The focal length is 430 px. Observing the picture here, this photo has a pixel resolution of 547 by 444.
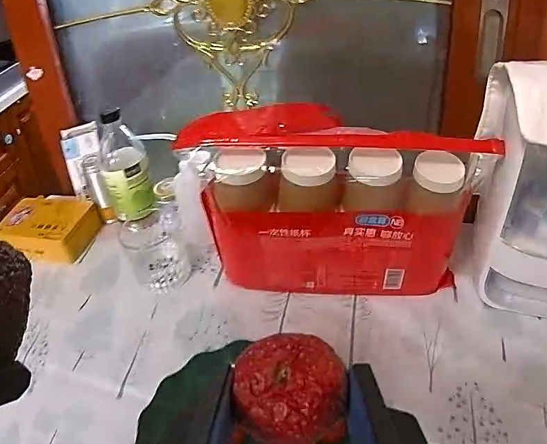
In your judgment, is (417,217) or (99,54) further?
(99,54)

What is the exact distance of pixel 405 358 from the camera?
444 millimetres

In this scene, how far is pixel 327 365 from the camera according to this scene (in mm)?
105

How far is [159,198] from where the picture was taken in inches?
25.03

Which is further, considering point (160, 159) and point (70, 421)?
point (160, 159)

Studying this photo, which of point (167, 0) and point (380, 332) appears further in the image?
point (167, 0)

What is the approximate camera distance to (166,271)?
0.556 meters

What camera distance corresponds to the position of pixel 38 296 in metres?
0.564

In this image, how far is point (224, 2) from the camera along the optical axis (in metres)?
0.534

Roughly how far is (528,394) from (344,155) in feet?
1.092

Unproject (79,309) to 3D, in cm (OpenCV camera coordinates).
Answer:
(-27.1, 11.7, 54.0)

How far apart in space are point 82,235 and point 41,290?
11.2 centimetres

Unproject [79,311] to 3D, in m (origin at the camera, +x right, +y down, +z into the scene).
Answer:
(-0.270, 0.118, 0.538)

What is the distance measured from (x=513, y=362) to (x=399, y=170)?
10.33 inches

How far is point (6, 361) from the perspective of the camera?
0.425ft

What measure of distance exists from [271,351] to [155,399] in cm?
35.1

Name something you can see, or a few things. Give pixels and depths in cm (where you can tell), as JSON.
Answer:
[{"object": "yellow box", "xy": [49, 228], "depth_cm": 61.8}, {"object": "glass", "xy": [164, 259]}, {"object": "red bumpy fruit", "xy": [290, 399], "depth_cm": 10.0}, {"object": "dark green plate", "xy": [178, 406]}]

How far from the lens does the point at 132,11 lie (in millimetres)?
566
